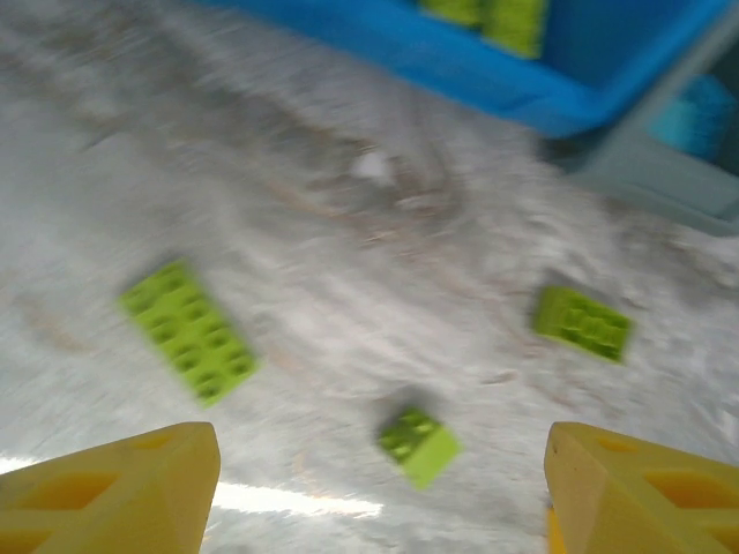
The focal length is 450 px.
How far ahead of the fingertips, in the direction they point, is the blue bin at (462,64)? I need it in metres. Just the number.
0.161
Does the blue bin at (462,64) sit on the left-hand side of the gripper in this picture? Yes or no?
no
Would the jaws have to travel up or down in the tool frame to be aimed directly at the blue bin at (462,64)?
up
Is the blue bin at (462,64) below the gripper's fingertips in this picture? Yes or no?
no
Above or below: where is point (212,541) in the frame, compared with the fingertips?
below
